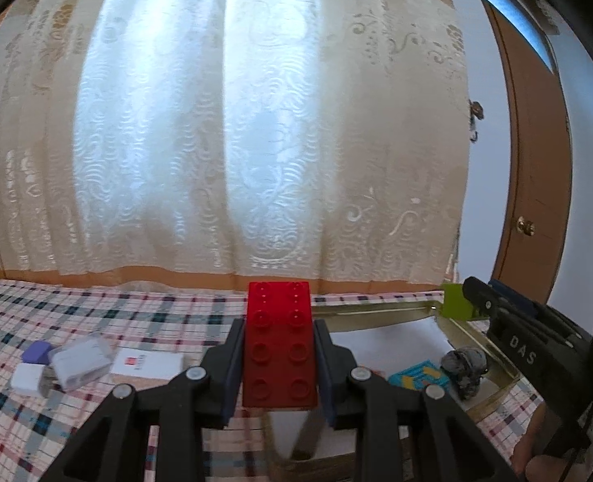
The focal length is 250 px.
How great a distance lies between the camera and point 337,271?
0.447 meters

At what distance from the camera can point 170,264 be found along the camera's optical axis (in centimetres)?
38.5

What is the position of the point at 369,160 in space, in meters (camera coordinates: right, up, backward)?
(0.121, 0.134, -0.387)

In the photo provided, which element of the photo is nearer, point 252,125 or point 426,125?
point 252,125

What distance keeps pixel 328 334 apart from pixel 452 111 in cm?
49.4

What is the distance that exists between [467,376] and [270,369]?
0.241m

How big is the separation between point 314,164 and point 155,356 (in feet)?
1.078

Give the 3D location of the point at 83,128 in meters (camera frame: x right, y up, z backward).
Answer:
(-0.325, 0.190, -0.255)

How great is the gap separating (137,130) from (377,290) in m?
0.532

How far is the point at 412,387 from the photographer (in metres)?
0.190

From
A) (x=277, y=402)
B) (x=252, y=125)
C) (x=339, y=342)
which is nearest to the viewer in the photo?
(x=277, y=402)

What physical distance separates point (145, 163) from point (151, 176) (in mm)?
27

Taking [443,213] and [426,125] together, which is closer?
[426,125]

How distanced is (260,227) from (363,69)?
324 millimetres

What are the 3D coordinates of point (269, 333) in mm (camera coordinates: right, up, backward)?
(-12, -40, -104)

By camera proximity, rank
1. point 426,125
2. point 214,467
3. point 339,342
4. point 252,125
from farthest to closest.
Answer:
point 426,125
point 252,125
point 339,342
point 214,467

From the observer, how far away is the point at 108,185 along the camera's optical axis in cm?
31.7

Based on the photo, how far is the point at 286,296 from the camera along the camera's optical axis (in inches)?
4.63

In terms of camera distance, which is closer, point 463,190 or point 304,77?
point 304,77

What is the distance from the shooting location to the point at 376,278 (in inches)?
18.27

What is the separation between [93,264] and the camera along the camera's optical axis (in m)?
0.336

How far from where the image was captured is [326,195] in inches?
15.79

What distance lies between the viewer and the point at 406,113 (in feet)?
1.188
